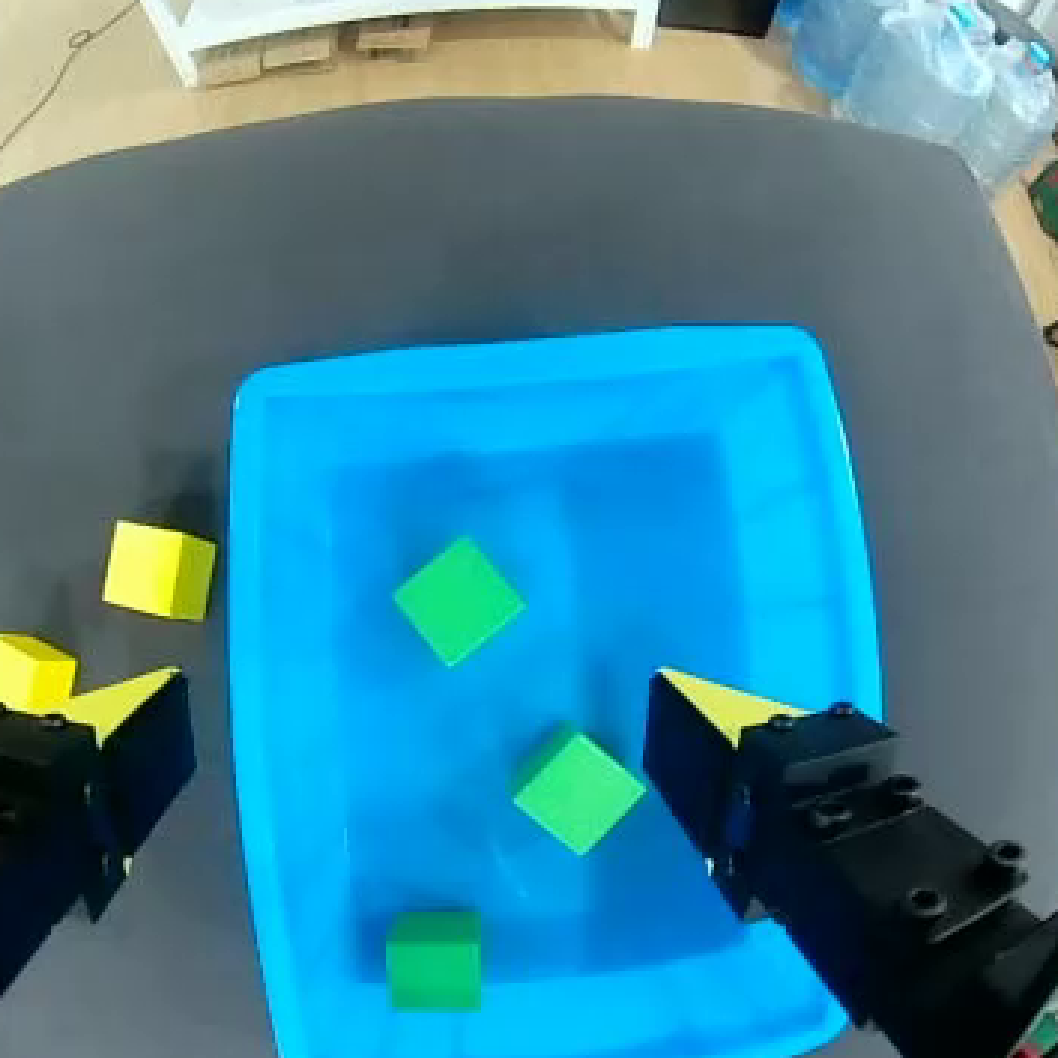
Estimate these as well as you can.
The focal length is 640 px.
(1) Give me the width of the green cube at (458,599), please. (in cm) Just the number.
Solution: 2.9
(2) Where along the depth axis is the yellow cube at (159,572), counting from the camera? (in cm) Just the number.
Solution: 20.1
